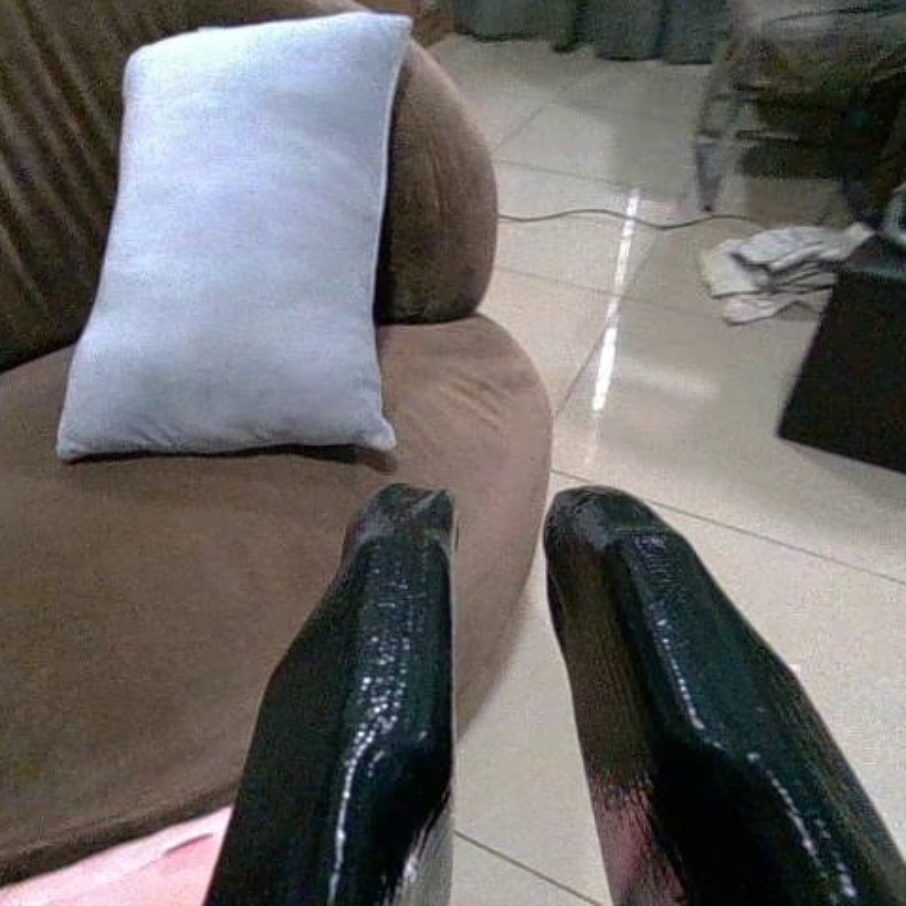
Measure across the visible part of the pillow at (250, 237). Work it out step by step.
Physical size ≈ 22.2 cm
Opposite edges: (110, 232), (378, 242)
Apparent size = √((378 − 110)² + (242 − 232)²) = 268 px
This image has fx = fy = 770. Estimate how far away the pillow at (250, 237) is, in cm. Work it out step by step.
Distance = focal length × physical size / apparent size = 770 × 22.2 / 268 = 63.8 cm
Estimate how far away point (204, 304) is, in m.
0.595
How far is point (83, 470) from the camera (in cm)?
63.6
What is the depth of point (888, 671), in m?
0.908
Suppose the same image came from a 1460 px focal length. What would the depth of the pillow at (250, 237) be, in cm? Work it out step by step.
Distance = focal length × physical size / apparent size = 1460 × 22.2 / 268 = 120.9 cm
